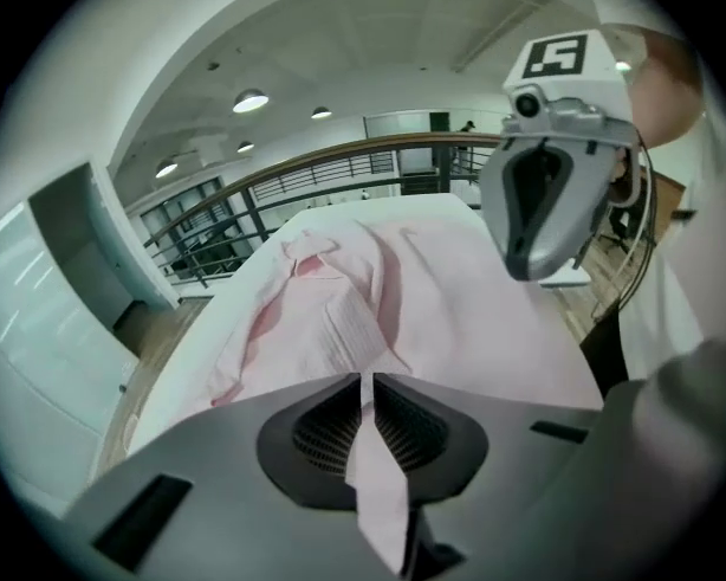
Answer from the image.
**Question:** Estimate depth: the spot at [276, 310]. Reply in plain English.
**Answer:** I'd estimate 24.5 cm.

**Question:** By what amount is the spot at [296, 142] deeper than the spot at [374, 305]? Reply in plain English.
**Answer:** Just about 466.1 cm.

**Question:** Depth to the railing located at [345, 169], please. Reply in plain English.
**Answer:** About 568.0 cm from the camera.

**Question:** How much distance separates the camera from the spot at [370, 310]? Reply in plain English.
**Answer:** It's roughly 21.1 cm from the lens.

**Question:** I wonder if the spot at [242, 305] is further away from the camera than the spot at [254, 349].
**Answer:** Yep.

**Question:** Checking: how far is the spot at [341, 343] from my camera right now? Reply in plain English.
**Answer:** Roughly 18.3 cm from the viewpoint.

